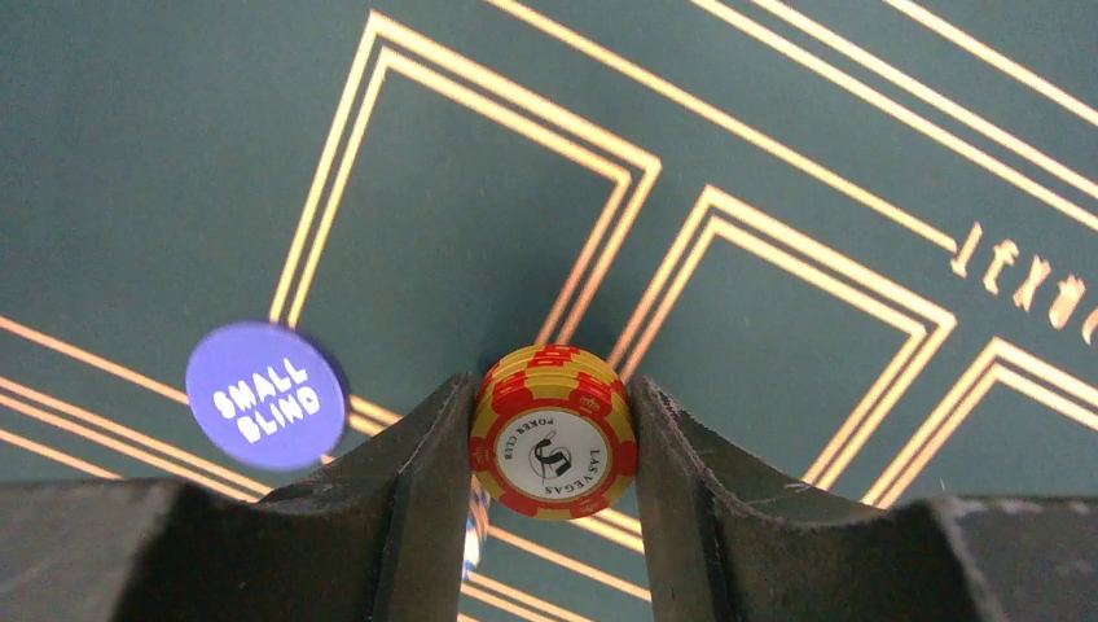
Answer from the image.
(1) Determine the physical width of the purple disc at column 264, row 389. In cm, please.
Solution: It's about 4.7 cm across.
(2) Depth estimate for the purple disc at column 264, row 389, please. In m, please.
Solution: That's 0.162 m.
